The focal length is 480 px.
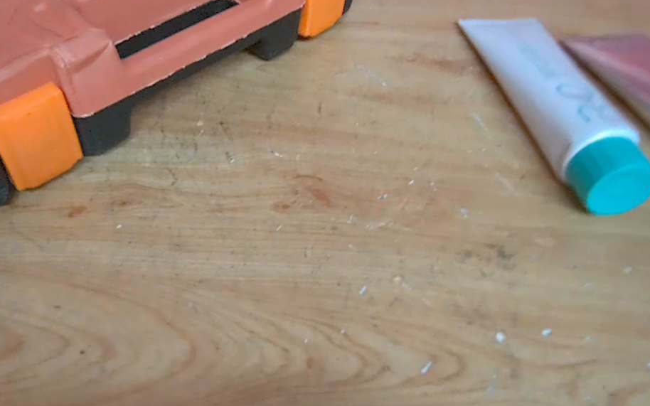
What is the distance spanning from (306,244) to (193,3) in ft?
0.466

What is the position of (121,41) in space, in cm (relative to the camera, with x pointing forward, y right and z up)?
(23.4, -10.4, 7.7)

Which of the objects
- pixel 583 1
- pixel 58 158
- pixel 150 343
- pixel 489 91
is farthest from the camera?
pixel 583 1

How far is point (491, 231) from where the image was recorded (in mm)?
232

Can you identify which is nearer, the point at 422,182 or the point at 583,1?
the point at 422,182

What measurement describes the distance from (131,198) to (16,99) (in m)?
0.062

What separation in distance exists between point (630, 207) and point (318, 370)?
161 mm

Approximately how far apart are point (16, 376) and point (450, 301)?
0.171 meters

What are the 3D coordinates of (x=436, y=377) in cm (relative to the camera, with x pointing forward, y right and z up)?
(18.1, 3.8, -6.0)

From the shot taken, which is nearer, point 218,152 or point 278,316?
point 278,316

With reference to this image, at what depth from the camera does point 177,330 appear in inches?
6.90

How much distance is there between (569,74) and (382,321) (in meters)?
0.178

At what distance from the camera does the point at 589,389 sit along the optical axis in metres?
0.189

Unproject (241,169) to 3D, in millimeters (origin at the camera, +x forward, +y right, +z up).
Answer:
(237, -43, 15)

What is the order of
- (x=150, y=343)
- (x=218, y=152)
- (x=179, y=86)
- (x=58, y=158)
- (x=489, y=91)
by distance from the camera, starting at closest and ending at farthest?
(x=150, y=343) → (x=58, y=158) → (x=218, y=152) → (x=179, y=86) → (x=489, y=91)

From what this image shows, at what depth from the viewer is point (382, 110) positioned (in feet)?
0.924

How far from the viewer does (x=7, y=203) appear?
7.95 inches

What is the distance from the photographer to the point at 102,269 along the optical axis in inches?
7.37

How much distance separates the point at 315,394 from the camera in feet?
0.554

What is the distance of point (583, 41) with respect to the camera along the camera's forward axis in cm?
34.9

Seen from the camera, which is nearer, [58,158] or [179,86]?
[58,158]

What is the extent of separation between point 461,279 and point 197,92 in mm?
169

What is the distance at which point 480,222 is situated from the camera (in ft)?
0.771
